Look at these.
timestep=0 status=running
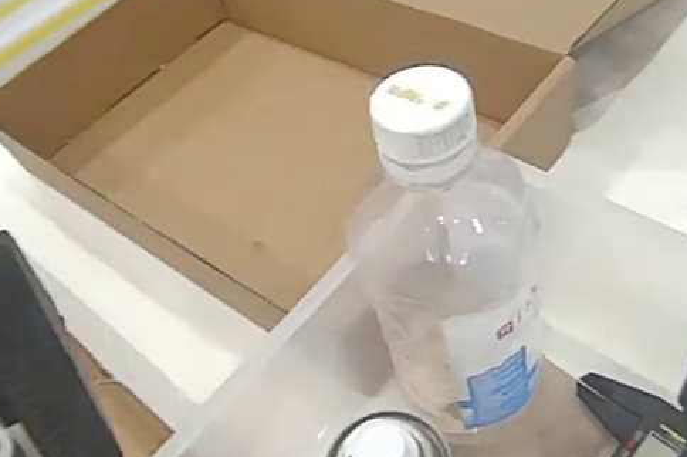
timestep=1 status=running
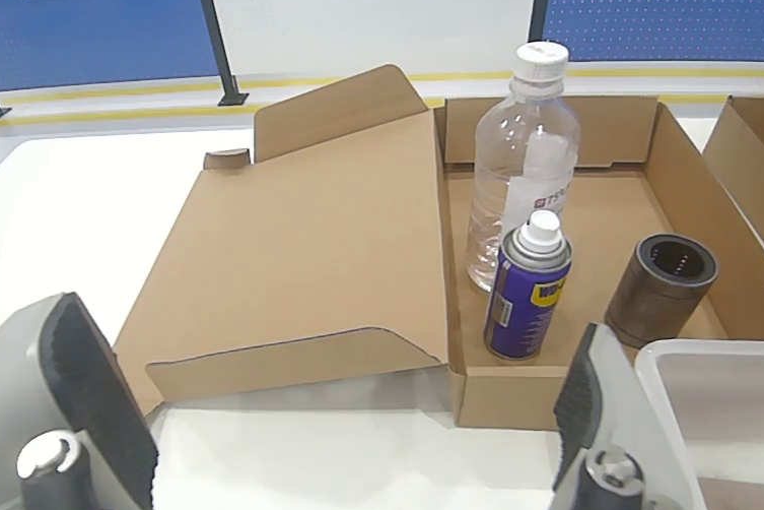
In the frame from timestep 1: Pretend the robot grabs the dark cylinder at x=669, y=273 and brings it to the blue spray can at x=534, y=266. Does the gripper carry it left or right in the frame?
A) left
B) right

A)

